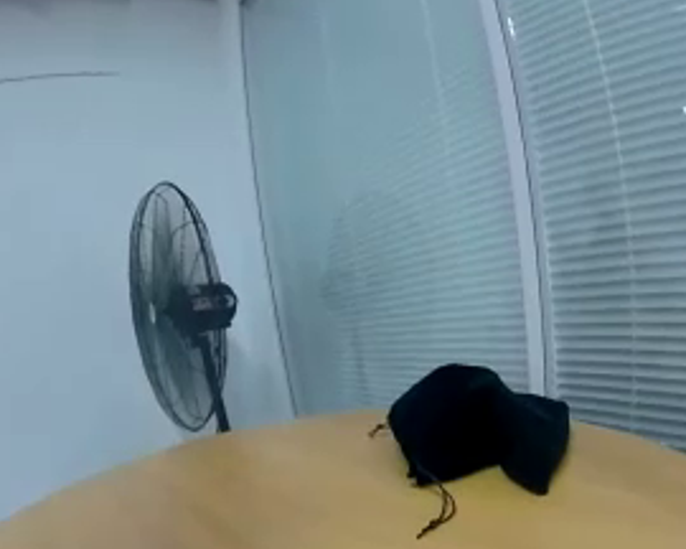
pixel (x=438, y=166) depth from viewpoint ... 80.4cm
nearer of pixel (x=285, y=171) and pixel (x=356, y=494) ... pixel (x=356, y=494)
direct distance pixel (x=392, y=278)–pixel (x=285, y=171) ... 61.0cm
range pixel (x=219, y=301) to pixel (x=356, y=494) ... 94.8cm
